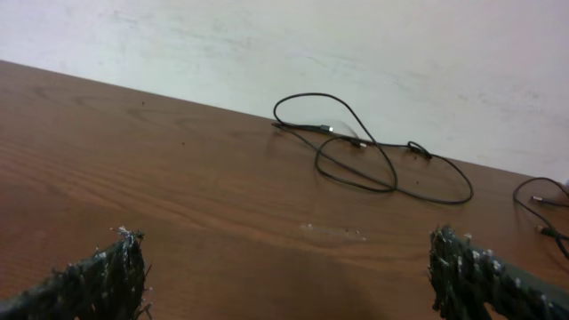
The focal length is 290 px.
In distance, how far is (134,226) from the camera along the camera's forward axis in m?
0.315

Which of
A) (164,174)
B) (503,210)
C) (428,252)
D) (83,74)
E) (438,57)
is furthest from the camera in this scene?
(83,74)

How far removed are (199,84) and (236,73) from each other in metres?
0.086

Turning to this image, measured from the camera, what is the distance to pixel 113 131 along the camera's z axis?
0.474 m

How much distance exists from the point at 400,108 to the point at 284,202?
34.8 cm

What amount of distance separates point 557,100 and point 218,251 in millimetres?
672

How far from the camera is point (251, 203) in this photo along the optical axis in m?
0.379

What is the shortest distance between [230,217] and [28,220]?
0.209 meters

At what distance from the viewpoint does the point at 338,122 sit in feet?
2.016

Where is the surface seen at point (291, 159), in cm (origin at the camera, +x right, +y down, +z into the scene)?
(1.6, 0.2, 48.9)

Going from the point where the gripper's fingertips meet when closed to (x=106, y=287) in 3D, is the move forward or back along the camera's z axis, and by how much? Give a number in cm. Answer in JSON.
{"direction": "back", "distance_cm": 1.7}

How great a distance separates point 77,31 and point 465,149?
0.848m

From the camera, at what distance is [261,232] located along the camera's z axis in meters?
0.337

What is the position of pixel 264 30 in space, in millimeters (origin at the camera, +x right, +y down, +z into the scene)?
(-33, -243, 545)

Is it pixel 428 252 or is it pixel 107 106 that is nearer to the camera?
pixel 428 252

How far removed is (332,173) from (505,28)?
0.397m

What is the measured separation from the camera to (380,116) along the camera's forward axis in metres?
0.599

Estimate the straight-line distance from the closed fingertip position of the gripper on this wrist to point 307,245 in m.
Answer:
0.246

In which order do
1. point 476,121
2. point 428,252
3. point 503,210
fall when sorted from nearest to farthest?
1. point 428,252
2. point 503,210
3. point 476,121

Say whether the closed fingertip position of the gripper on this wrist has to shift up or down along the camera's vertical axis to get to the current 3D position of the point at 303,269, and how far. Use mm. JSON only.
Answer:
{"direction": "down", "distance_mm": 81}

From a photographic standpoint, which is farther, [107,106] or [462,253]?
[107,106]

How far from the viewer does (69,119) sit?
1.594ft

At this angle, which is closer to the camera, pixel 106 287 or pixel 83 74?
pixel 106 287

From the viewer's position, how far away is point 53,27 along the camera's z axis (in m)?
0.591

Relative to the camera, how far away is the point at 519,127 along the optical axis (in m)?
0.576

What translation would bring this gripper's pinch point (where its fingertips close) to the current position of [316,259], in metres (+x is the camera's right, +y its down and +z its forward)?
(0.039, 0.075, 0.221)

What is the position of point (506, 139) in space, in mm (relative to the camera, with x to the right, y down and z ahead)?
(464, -40, 590)
